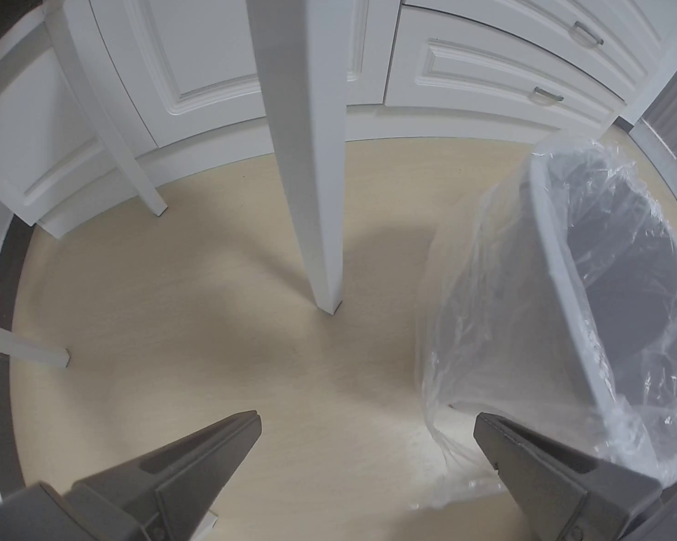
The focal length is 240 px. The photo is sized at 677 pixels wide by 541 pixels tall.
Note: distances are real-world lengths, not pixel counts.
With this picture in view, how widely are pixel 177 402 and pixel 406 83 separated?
60.4cm

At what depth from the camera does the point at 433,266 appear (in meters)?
0.337

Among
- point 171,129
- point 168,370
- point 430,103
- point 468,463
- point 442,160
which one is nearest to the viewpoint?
point 468,463

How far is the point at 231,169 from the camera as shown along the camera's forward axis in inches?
16.99

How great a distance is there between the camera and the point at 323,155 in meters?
0.095

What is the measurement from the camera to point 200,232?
1.201 ft

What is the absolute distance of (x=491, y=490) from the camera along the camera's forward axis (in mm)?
190

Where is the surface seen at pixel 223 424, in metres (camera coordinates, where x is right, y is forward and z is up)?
(-0.045, 0.073, -0.056)

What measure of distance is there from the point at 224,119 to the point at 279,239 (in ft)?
0.753

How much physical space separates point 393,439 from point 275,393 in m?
0.154

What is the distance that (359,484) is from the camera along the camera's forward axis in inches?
8.26

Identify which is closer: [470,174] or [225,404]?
[225,404]

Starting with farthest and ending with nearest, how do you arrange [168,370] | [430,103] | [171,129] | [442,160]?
[442,160], [430,103], [171,129], [168,370]

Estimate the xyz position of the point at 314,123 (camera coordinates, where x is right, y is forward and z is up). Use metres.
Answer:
(-0.009, 0.079, 0.053)

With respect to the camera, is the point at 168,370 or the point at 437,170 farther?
the point at 437,170

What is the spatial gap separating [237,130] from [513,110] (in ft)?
1.906

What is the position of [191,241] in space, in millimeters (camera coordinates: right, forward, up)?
(-238, 359, 52)

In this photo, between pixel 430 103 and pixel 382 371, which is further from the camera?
pixel 430 103

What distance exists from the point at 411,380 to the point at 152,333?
368 mm

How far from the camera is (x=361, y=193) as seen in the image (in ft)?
1.310

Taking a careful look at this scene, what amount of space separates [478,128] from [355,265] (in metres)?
0.470

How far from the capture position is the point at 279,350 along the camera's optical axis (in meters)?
0.283

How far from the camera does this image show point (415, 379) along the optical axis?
26.5 centimetres
